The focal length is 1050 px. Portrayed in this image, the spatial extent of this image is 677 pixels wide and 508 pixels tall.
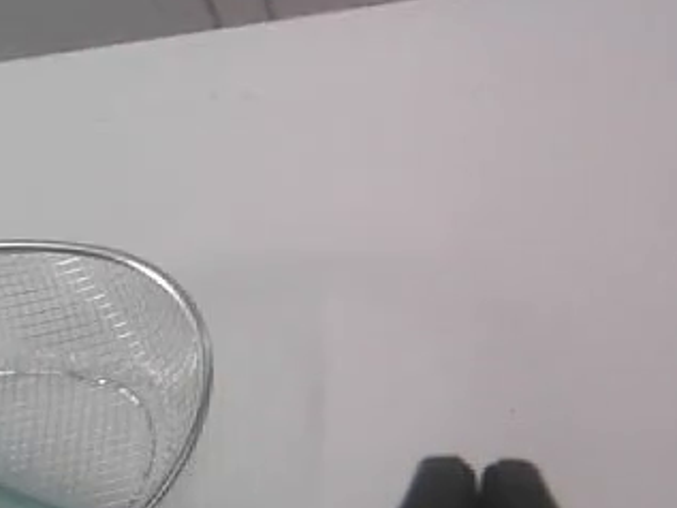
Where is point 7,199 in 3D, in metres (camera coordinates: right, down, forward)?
(-0.215, -0.036, 0.728)

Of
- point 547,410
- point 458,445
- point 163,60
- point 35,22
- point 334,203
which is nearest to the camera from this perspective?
point 458,445

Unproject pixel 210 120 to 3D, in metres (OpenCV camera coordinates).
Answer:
(-0.086, -0.091, 0.735)

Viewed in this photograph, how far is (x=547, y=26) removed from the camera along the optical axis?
722 mm

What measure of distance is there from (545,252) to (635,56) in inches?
6.83

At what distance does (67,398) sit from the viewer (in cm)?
61.0

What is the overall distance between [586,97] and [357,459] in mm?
286

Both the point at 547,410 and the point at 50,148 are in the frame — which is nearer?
the point at 547,410

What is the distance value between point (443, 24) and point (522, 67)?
0.246ft

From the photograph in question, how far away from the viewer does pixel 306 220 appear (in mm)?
658

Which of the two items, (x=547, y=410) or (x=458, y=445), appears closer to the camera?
(x=458, y=445)

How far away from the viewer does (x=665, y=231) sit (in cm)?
59.2

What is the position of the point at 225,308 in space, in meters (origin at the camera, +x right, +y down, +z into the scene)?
(-0.065, 0.032, 0.629)

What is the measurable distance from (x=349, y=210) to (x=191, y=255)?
10.0 centimetres

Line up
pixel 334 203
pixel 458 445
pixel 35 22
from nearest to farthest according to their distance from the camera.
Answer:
pixel 458 445 < pixel 334 203 < pixel 35 22

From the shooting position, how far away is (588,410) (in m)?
0.53

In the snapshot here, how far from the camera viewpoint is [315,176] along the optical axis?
0.68 m

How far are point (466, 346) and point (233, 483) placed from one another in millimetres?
142

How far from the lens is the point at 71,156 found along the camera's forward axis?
742 millimetres

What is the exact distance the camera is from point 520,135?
66.4 cm

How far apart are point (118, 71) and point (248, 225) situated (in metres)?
0.20

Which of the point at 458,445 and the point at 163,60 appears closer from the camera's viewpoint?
the point at 458,445

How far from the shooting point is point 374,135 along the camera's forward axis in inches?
27.23
